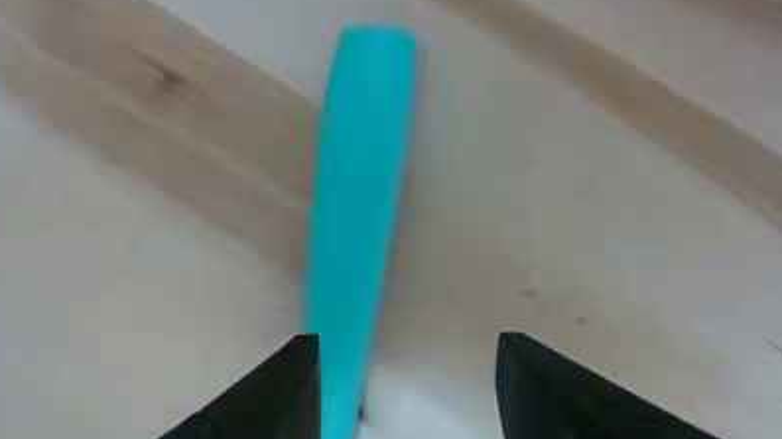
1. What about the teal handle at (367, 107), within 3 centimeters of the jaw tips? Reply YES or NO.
NO
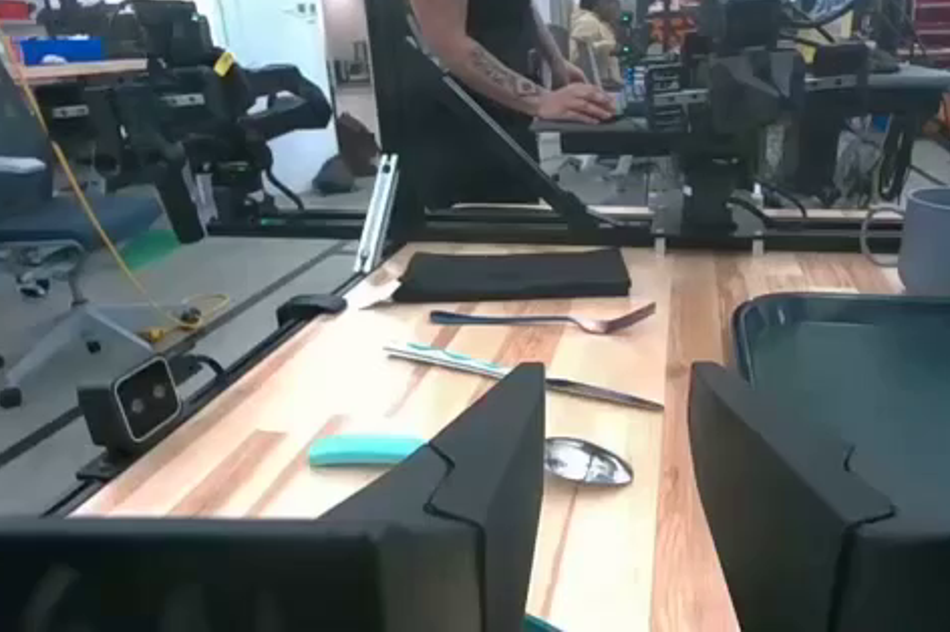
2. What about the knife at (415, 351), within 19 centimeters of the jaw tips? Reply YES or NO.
NO
